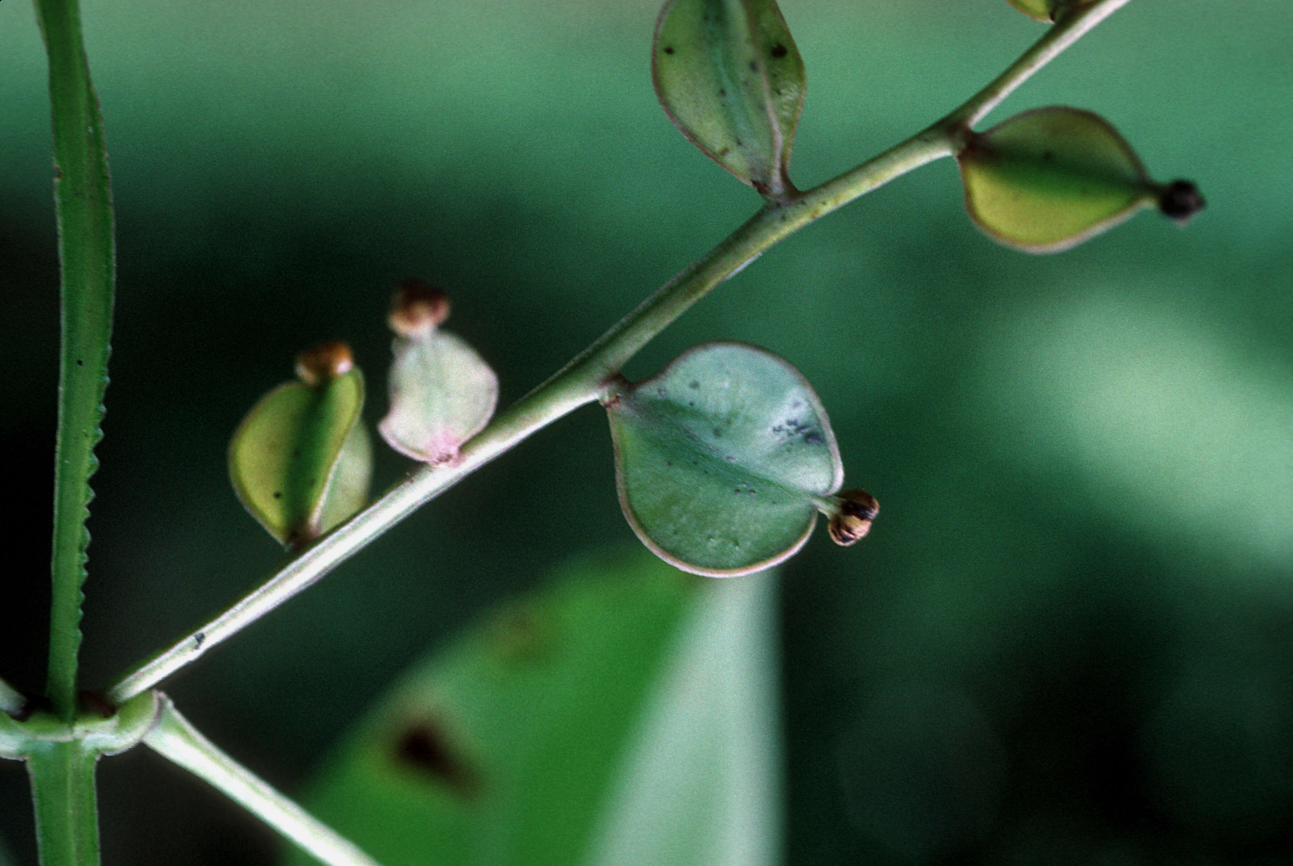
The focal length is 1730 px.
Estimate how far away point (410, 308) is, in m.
0.10
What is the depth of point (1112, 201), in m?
0.09
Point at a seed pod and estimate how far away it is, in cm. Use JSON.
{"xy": [433, 380], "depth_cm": 9.7}
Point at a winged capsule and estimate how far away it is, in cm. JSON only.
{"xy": [1060, 181], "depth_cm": 8.9}
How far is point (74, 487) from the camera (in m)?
0.10
